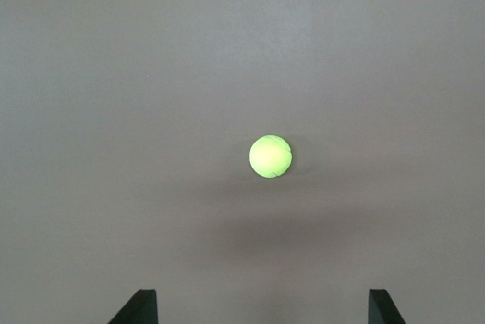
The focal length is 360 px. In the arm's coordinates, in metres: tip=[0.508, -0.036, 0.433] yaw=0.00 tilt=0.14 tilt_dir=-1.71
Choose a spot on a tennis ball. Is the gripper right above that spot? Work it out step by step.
Tennis ball: pixel (270, 155)
Going straight down, the gripper lands at: (284, 141)
Gap right in the picture ≈ -0.021 m
Gap up in the picture ≈ -0.017 m
Picture right, in the arm's axes = (cos(yaw), sin(yaw)) = (cos(0.00), sin(0.00)) = (1.000, 0.000)
Picture up, in the arm's axes = (-sin(yaw), cos(yaw)) = (0.000, 1.000)
Move = gap right × picture right + gap up × picture up = -0.021 × (1.000, 0.000) + (-0.017) × (0.000, 1.000) = (-0.021, -0.017) m
Target = tip + move = (0.508, -0.036) + (-0.021, -0.017) = (0.487, -0.053) m
Length of the move = √((-0.021)² + (-0.017)²) = 0.027 m
Lined up (within 0.02 m)? 0.027 ≥ 0.02, so no
